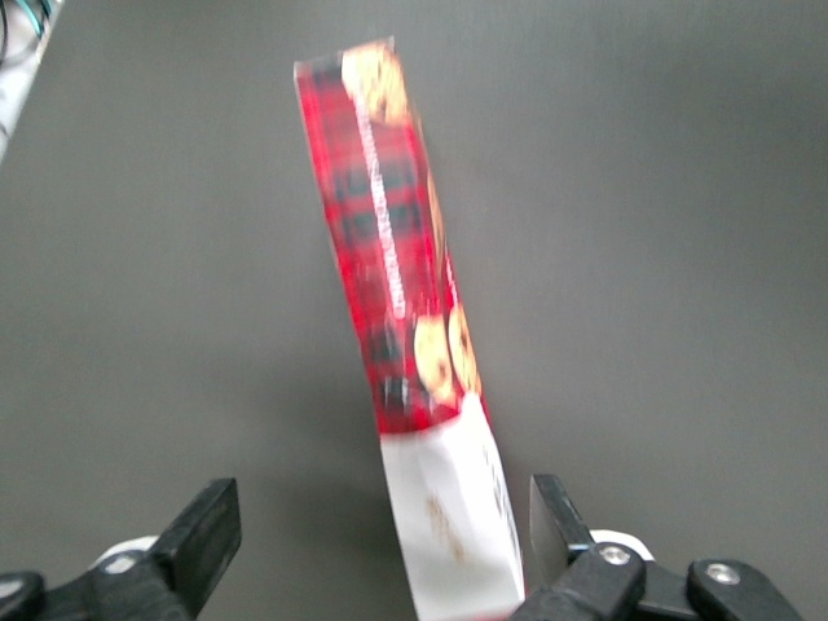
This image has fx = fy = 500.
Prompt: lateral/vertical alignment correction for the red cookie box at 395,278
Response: right: 0.4 centimetres / up: 6.2 centimetres

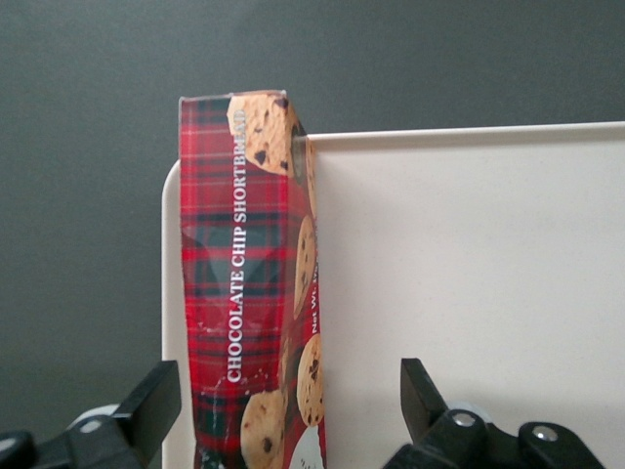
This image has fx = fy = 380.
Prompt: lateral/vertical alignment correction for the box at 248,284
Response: left: 1.0 centimetres / up: 4.3 centimetres

